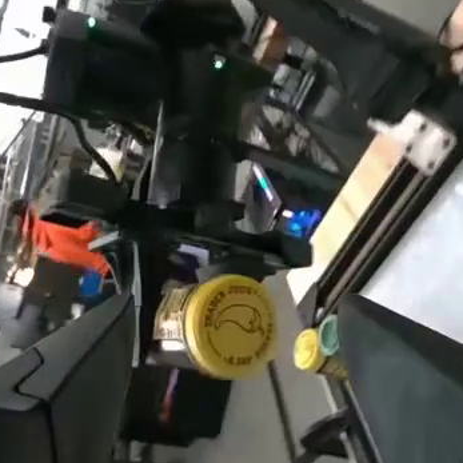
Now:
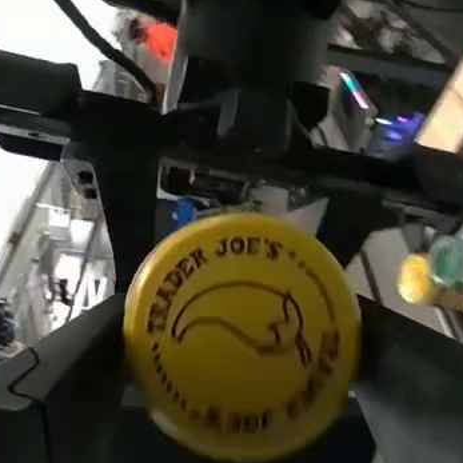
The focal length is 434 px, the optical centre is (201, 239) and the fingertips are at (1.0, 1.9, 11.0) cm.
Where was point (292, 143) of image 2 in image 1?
[231, 230]
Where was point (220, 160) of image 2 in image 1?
[196, 234]
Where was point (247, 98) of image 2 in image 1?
[210, 209]
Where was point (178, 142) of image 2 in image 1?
[170, 227]
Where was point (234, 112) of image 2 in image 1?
[205, 216]
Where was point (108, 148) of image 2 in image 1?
[134, 230]
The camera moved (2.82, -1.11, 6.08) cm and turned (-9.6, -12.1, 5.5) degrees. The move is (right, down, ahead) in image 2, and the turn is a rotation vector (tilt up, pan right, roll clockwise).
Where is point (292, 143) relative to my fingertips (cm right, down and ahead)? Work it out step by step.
Match in image 1: (231, 230)
Lens distortion: small
Corrected for the turn = (231, 230) rotated by (9.6, 12.1, -5.5) degrees = (323, 147)
Disparity in x = 323 - 292 = 31 px
Pixels from centre = 323 - 201 = 122 px
Depth = (focal length × move right - pixels from centre × move ahead) / disparity = (434 × 2.82 - 122 × 6.08) / 31 = (1223.88 - 741.76) / 31 = 482.12 / 31 = 15.6 cm
Right of the camera = (x - centre x) × depth / focal length = (292 - 201) × 15.6 / 434 = 3.3 cm
Down from the camera = (y - centre y) × depth / focal length = (143 - 239) × 15.6 / 434 = -3.5 cm
Offset = (right, down, depth) - fingertips = (3.3, -3.5, 15.6) - (1.0, 1.9, 11.0) = (2.3, -5.4, 4.6) cm
Between the fingers? no
